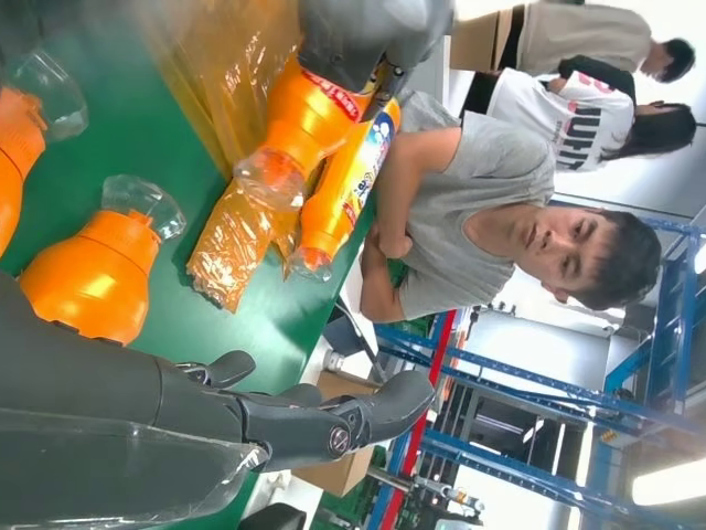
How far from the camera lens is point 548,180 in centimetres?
85.6

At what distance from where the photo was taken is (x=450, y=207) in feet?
2.952

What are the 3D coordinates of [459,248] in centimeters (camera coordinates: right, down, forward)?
(20.3, -3.1, 94.3)

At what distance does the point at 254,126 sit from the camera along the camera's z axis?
18.83 inches

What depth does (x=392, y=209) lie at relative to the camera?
92.1 cm

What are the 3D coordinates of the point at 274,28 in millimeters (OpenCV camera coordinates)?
(-79, -234, 464)

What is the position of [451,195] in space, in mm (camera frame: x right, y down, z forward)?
(178, -126, 890)

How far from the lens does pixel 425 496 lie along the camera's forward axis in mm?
3886

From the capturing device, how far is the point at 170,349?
0.463m

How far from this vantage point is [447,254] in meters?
0.957

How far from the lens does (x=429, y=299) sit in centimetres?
104.2

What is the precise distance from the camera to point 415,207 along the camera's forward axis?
3.074 feet
